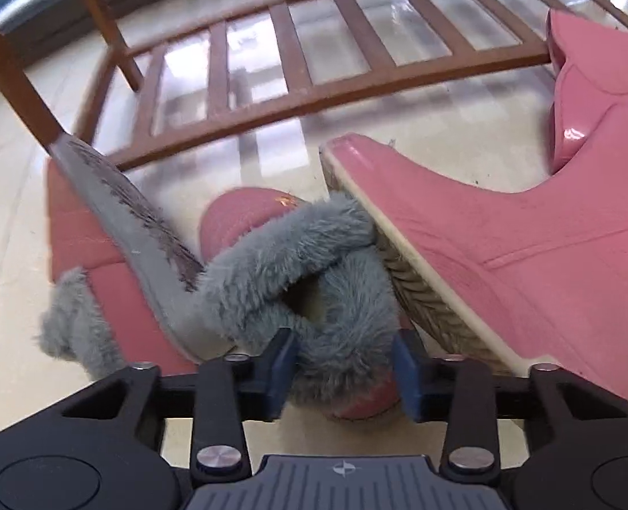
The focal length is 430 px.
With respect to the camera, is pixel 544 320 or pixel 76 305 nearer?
pixel 544 320

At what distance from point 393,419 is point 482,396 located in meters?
0.164

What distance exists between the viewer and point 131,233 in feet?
0.769

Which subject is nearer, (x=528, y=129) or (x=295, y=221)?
(x=295, y=221)

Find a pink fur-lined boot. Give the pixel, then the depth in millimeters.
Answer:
(273, 224), 184 millimeters

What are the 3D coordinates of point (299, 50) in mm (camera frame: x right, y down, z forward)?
(-16, -183, 355)

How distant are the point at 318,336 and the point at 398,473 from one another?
0.113m

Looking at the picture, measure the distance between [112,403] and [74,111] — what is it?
0.548 metres

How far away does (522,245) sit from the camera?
0.185 meters

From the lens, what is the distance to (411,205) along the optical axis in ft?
0.649

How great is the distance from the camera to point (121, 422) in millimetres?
70

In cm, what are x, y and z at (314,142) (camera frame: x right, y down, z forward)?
(0.0, -9.6, 35.8)

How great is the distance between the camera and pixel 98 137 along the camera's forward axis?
0.444m

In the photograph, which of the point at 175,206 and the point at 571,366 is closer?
the point at 571,366

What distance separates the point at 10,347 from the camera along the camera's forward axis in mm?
316

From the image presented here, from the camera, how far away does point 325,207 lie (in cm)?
18.8

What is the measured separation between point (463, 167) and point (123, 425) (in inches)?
11.88

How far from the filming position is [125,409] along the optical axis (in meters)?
0.074
